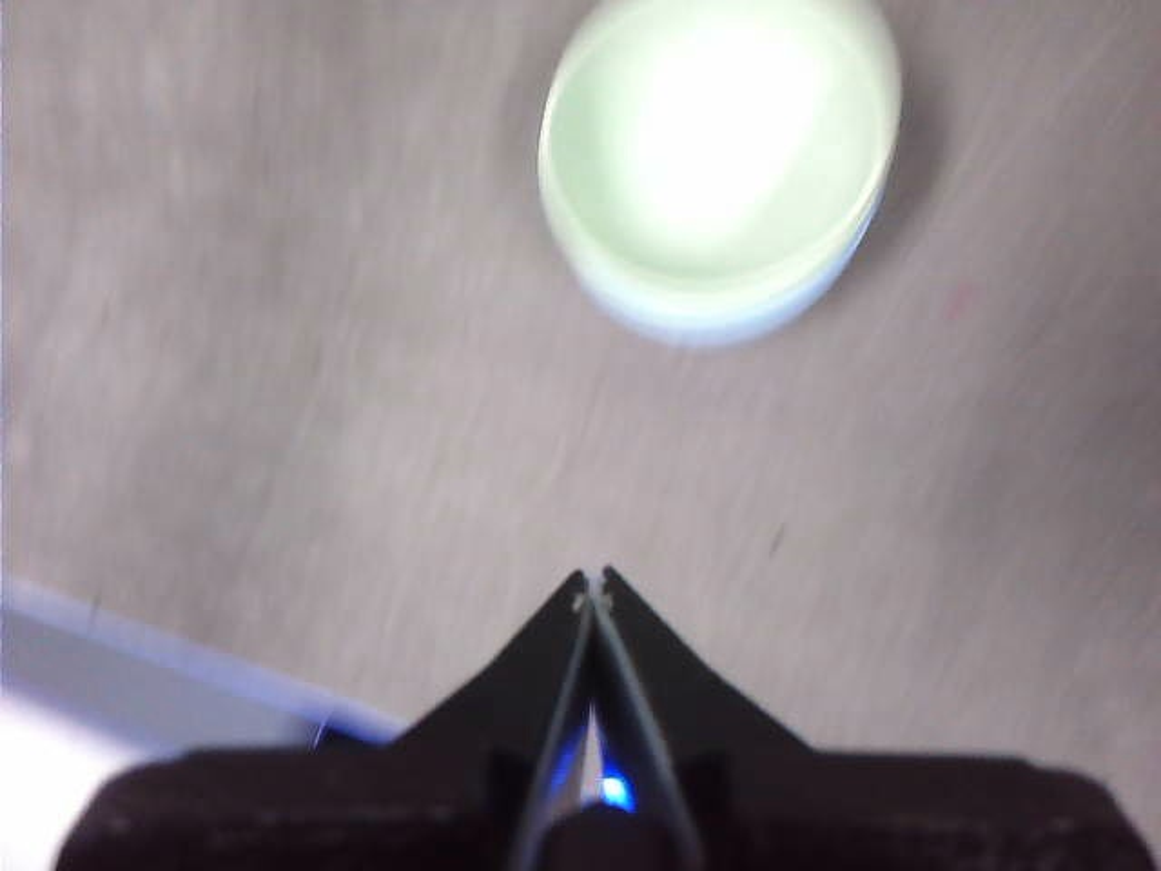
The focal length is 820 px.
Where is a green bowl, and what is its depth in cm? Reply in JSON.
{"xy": [719, 131], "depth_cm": 40.5}
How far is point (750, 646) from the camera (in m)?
0.365
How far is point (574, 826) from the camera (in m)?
0.073
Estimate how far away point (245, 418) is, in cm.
43.8
